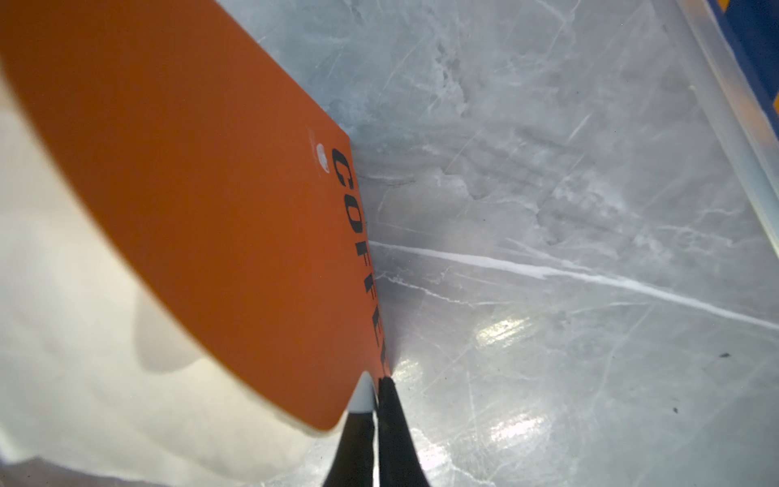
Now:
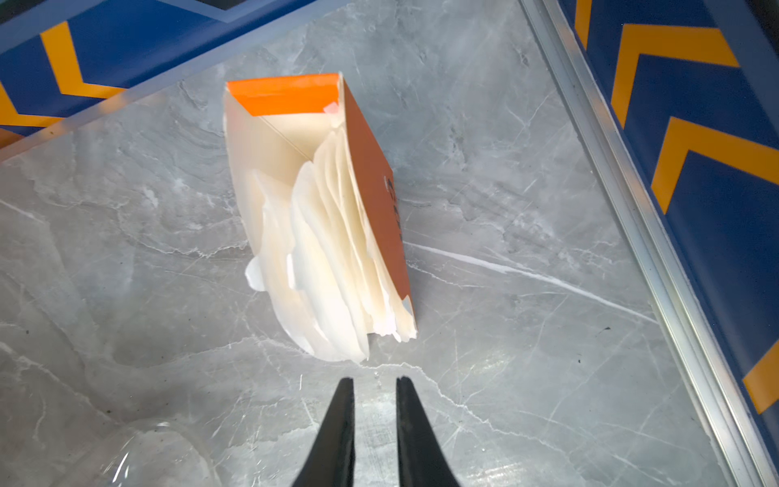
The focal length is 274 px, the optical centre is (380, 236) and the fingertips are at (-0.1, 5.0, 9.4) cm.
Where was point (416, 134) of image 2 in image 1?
[381, 66]
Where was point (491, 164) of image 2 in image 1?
[510, 99]
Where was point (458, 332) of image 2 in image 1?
[473, 375]
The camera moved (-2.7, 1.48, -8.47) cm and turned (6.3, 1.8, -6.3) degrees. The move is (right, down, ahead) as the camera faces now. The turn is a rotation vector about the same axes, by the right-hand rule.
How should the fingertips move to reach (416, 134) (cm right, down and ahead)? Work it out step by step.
Match in image 1: (381, 66)
Lens distortion: small
Corrected for the turn = (381, 66) rotated by (-6.3, -1.8, 6.3) degrees = (389, 106)
Disparity in y = 106 - 134 = -28 px
Pixels from centre = 106 - 236 = -130 px
Depth = (focal length * move down - pixels from centre * move ahead) / disparity = (274 * 1.48 - (-130) * (-8.47)) / (-28) = (405.52 - 1101.1) / (-28) = -695.58 / (-28) = 24.8 cm
Right of the camera: about 3.2 cm
Down from the camera: about -8.6 cm
From the fingertips = (right, down, depth) - fingertips = (3.2, -8.6, 24.8) - (-0.1, 5.0, 9.4) = (3.3, -13.6, 15.4) cm
Between the fingers? no
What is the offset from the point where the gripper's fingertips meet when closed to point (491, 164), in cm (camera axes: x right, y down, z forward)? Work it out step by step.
Match in image 1: (510, 99)
Lens distortion: small
Corrected for the turn = (510, 99) rotated by (-6.3, -1.8, 6.3) degrees = (506, 150)
Disparity in x = 506 - 491 = 15 px
Pixels from centre = 506 - 380 = 126 px
Depth = (focal length * move right - pixels from centre * move ahead) / disparity = (274 * (-2.7) - 126 * (-8.47)) / 15 = (-739.8 - (-1067.22)) / 15 = 327.42 / 15 = 21.8 cm
Right of the camera: about 8.9 cm
Down from the camera: about -5.4 cm
From the fingertips = (right, down, depth) - fingertips = (8.9, -5.4, 21.8) - (-0.1, 5.0, 9.4) = (9.0, -10.4, 12.4) cm
Between the fingers? no
